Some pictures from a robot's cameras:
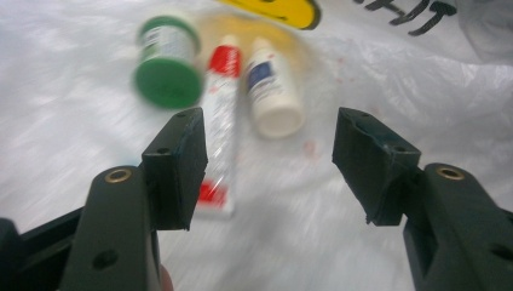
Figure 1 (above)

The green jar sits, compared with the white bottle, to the left in the photo.
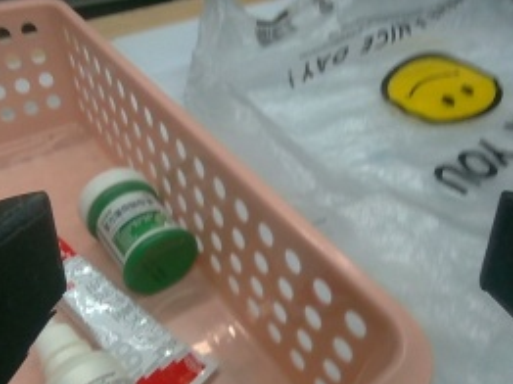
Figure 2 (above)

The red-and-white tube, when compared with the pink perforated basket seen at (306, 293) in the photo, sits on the left.
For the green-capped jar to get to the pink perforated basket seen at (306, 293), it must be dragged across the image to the right.
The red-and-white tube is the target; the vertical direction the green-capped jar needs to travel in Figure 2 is down.
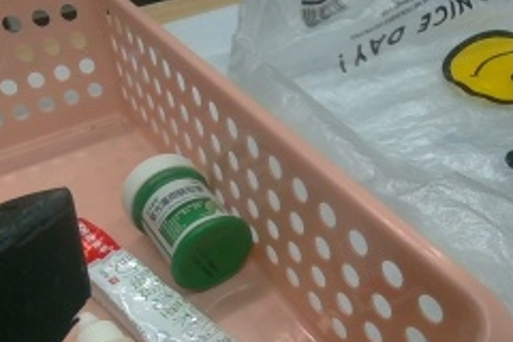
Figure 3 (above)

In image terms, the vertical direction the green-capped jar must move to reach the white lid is up.
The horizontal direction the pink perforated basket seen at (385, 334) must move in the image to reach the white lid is left.
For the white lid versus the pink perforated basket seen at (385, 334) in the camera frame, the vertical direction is up.
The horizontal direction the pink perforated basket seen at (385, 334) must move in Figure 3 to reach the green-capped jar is left.
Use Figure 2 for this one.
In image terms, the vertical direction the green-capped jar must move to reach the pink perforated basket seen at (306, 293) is down.
